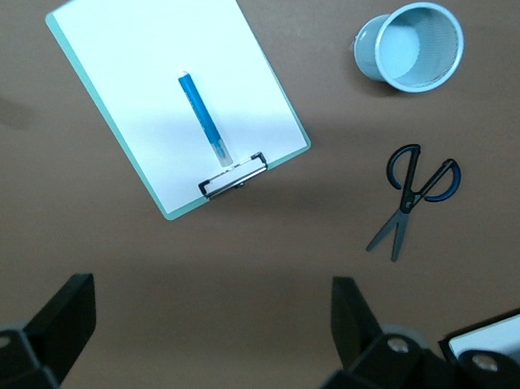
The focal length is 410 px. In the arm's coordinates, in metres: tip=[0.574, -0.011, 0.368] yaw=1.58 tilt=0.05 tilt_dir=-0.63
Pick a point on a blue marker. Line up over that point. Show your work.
Blue marker: at (186, 81)
Spot straight below the gripper: (241, 141)
Offset right in the image ≈ -0.068 m
Offset up in the image ≈ 0.078 m
Image right, in the arm's axes = (cos(yaw), sin(yaw)) = (cos(1.58), sin(1.58)) = (-0.009, 1.000)
Image up, in the arm's axes = (-sin(yaw), cos(yaw)) = (-1.000, -0.009)
Move = offset right · image right + offset up · image up = -0.068 · (-0.009, 1.000) + 0.078 · (-1.000, -0.009) = (-0.077, -0.069) m
Target = tip + move = (0.574, -0.011) + (-0.077, -0.069) = (0.497, -0.080) m
Distance to move = √((-0.077)² + (-0.069)²) = 0.103 m
Lined up before the move (within 0.02 m)? 0.103 ≥ 0.02, so no
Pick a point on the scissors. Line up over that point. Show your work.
Scissors: at (411, 198)
Spot straight below the gripper: (241, 141)
Offset right in the image ≈ 0.224 m
Offset up in the image ≈ -0.078 m
Image right, in the arm's axes = (cos(yaw), sin(yaw)) = (cos(1.58), sin(1.58)) = (-0.009, 1.000)
Image up, in the arm's axes = (-sin(yaw), cos(yaw)) = (-1.000, -0.009)
Move = offset right · image right + offset up · image up = 0.224 · (-0.009, 1.000) + (-0.078) · (-1.000, -0.009) = (0.076, 0.225) m
Target = tip + move = (0.574, -0.011) + (0.076, 0.225) = (0.650, 0.214) m
Distance to move = √(0.076² + 0.225²) = 0.237 m
Lined up before the move (within 0.02 m)? 0.237 ≥ 0.02, so no
